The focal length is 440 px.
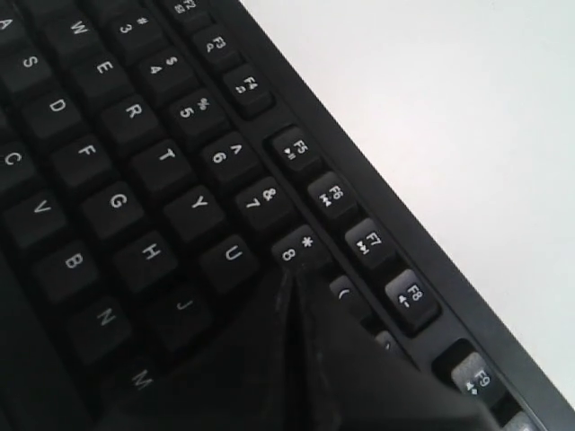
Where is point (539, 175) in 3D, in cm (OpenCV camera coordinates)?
(10.0, -0.9, 17.7)

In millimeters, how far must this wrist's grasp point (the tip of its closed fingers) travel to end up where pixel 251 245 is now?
26

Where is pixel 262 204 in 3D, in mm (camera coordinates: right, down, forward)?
(-7, 2, 134)

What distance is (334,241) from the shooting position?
0.440 ft

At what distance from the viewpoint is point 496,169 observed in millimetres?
176

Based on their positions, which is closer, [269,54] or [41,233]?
[41,233]

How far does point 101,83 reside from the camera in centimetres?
14.3

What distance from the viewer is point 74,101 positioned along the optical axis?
0.142 m

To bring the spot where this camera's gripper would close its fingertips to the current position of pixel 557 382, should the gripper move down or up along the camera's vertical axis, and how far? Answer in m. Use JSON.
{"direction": "down", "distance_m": 0.029}

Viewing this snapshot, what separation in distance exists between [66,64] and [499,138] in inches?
6.44

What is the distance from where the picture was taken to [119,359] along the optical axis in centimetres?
11.8

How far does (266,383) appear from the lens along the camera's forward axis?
0.061m

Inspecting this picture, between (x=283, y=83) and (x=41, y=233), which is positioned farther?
(x=283, y=83)

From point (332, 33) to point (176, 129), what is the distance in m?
0.088

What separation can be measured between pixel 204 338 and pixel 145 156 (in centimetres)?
5.7

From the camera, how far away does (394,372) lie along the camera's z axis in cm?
6.7

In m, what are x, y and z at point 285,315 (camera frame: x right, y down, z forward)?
(0.000, 0.024, 0.090)

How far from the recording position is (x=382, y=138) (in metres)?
0.175

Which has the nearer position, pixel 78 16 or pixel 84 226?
pixel 84 226

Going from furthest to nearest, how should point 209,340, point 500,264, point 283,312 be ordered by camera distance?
point 500,264, point 209,340, point 283,312

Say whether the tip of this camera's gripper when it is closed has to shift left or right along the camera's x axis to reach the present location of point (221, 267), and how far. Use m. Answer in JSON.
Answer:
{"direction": "left", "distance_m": 0.020}

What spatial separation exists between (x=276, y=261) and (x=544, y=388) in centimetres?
8.3

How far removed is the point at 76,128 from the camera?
0.138 m

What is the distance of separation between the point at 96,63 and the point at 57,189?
44 millimetres

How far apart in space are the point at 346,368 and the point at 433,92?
14.7 cm

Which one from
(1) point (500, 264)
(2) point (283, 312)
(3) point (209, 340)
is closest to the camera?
(2) point (283, 312)

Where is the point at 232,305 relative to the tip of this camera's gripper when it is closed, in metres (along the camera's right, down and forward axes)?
(-0.017, -0.003, 0.004)
